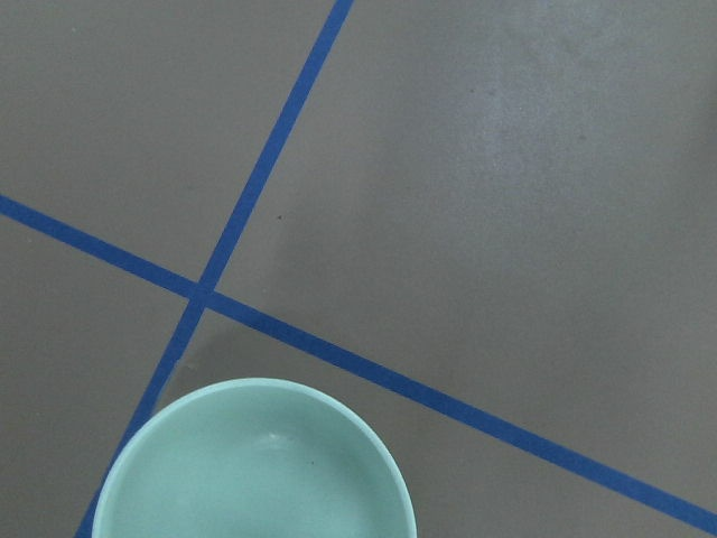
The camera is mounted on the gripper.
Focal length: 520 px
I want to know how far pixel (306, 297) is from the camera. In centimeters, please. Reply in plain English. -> From the lens, pixel (306, 297) is about 28.2 centimeters away.
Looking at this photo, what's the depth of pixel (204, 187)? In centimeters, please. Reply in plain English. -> From where the picture was taken, pixel (204, 187) is about 29.2 centimeters away.
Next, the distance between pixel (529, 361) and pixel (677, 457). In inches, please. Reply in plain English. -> A string stretched from pixel (529, 361) to pixel (677, 457) would measure 3.5 inches.
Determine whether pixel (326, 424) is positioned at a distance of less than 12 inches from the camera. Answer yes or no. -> Yes.
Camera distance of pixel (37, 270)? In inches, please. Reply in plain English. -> From the lens, pixel (37, 270) is about 11.4 inches away.
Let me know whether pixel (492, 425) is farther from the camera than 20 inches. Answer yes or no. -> No.
